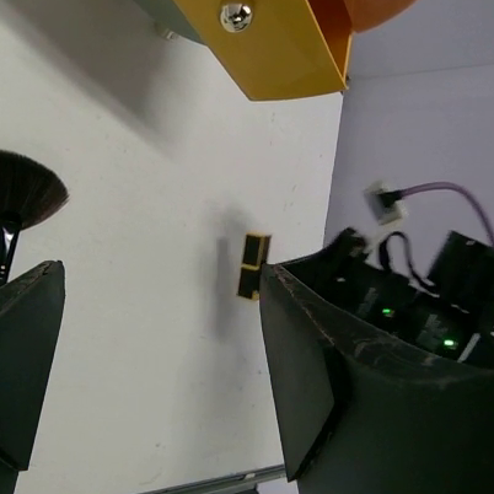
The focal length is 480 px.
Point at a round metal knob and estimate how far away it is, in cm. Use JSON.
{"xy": [237, 6], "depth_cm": 28.5}
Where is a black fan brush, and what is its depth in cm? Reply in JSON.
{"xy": [7, 187], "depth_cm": 31.2}
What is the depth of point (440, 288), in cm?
44.0
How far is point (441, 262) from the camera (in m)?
0.44
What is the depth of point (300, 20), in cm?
29.5
